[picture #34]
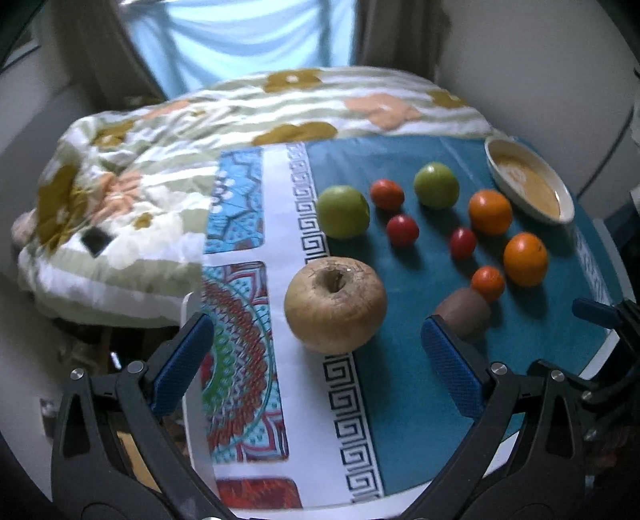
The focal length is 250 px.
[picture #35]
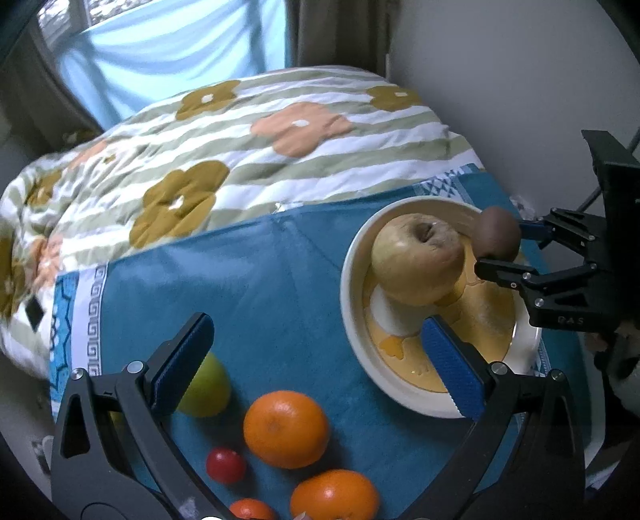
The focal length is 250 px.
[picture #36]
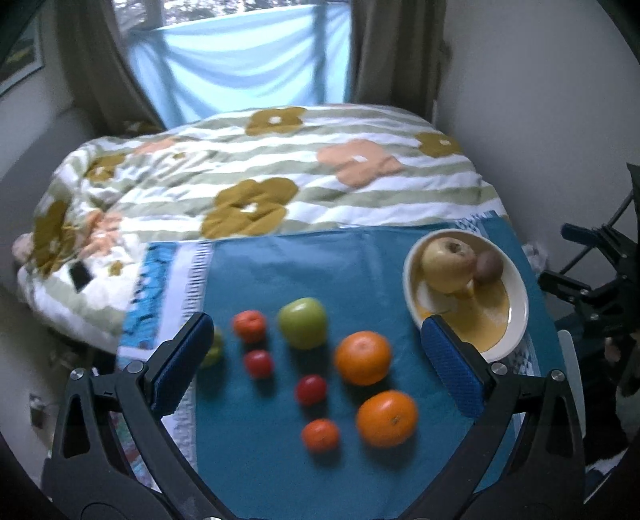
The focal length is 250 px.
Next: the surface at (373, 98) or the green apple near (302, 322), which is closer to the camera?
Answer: the green apple near (302, 322)
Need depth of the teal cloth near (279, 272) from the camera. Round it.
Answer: 33 centimeters
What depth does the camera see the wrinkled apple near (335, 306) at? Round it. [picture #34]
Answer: 15 centimeters
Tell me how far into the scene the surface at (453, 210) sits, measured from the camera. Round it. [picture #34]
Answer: 27 centimeters
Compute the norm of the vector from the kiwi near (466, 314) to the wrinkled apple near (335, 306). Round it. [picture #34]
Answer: 11 centimeters
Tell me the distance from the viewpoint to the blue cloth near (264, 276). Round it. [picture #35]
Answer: 21 centimeters
